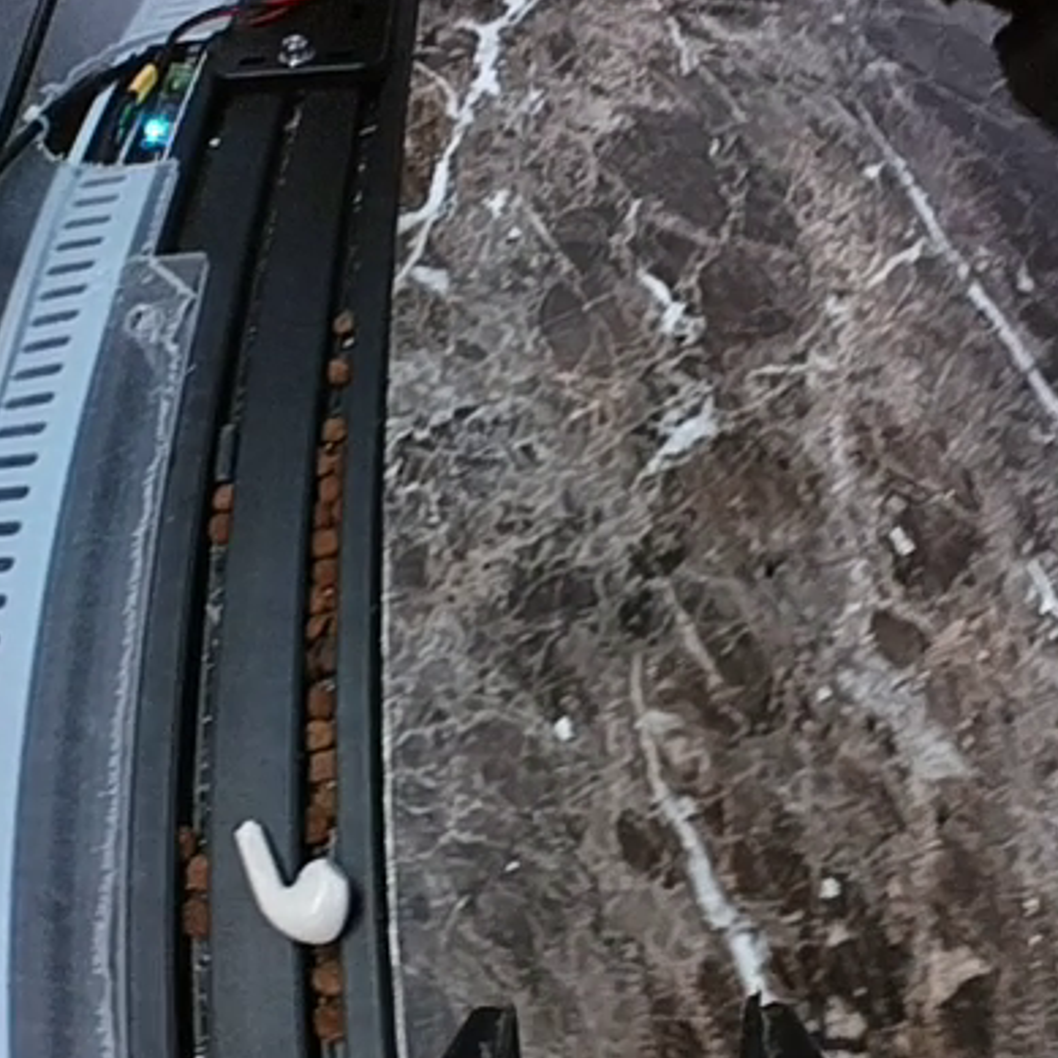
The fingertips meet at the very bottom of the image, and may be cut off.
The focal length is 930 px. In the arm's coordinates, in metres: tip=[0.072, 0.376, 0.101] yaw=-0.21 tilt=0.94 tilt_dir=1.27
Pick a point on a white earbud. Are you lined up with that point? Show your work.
White earbud: at (305, 909)
Going straight down, the gripper lands at: (574, 1038)
Gap right in the image ≈ -0.058 m
Gap up in the image ≈ 0.023 m
Image right, in the arm's axes = (cos(yaw), sin(yaw)) = (cos(-0.21), sin(-0.21)) = (0.978, -0.208)
Image up, in the arm's axes = (-sin(yaw), cos(yaw)) = (0.208, 0.978)
Move = gap right · image right + gap up · image up = -0.058 · (0.978, -0.208) + 0.023 · (0.208, 0.978) = (-0.052, 0.035) m
Target = tip + move = (0.072, 0.376) + (-0.052, 0.035) = (0.020, 0.411) m
Distance to move = √((-0.052)² + 0.035²) = 0.063 m
Lined up (within 0.02 m)? 0.063 ≥ 0.02, so no
